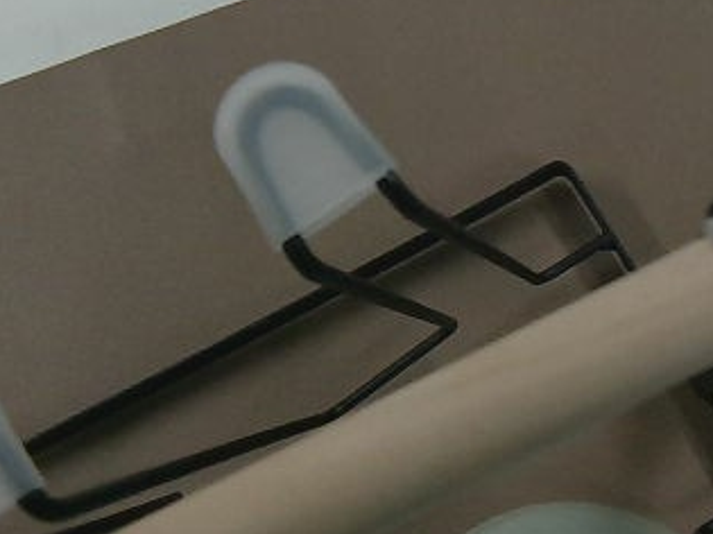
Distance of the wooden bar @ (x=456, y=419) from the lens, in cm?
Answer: 12.2 cm
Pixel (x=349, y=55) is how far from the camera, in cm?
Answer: 32.8 cm
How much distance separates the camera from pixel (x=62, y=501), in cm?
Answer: 31.7 cm
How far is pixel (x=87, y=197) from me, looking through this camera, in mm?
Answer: 339 mm
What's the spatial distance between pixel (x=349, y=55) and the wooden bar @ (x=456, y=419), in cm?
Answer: 22.3 cm
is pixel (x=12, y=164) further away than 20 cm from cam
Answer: Yes
